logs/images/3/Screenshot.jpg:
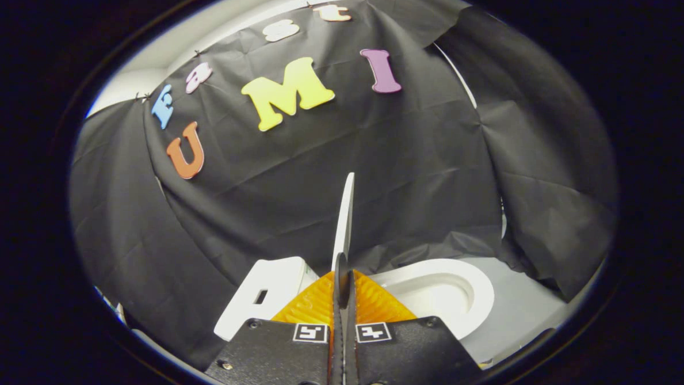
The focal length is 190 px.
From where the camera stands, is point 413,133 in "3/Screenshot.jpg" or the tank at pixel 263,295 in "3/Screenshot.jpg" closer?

The tank at pixel 263,295 in "3/Screenshot.jpg" is in front.

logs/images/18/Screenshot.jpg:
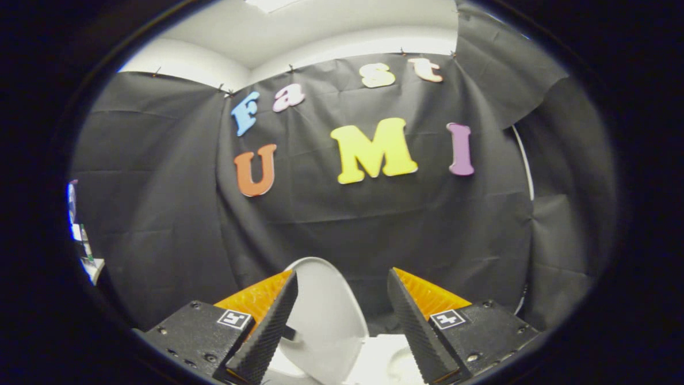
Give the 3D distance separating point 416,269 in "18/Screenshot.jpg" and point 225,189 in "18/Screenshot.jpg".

They're about 127.4 centimeters apart.

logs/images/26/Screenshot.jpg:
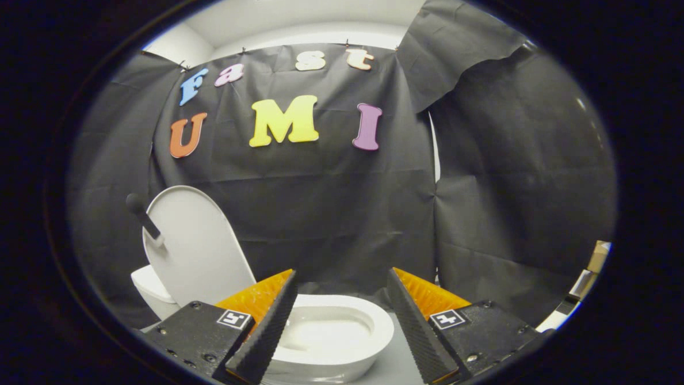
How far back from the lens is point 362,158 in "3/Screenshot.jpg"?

Around 86.7 centimeters.

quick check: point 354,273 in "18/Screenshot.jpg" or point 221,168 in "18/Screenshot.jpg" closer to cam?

I'd say point 354,273 in "18/Screenshot.jpg".

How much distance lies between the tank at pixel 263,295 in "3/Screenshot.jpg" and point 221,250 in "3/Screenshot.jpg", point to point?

Roughly 94.9 centimeters.

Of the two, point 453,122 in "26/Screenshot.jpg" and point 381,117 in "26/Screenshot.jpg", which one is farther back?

It's point 381,117 in "26/Screenshot.jpg".

